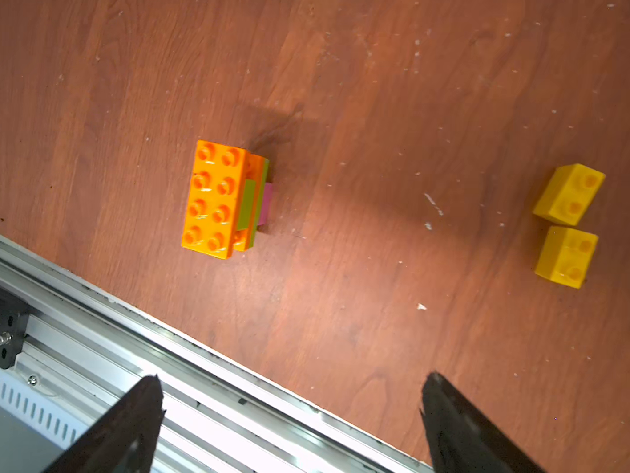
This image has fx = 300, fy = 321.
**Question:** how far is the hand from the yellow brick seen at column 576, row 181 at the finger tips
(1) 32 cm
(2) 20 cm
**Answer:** (2)

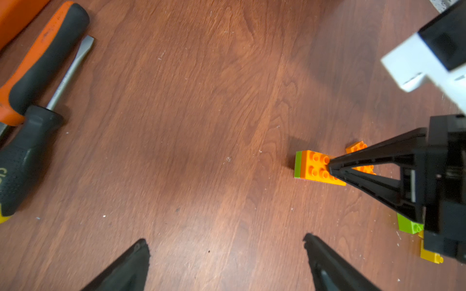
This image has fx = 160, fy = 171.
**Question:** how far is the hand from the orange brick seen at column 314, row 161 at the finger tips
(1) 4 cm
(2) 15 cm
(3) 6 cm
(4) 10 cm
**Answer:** (2)

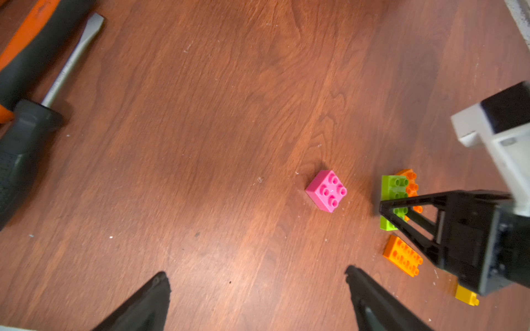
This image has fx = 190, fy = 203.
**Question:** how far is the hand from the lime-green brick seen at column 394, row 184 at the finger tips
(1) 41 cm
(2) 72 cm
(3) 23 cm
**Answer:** (3)

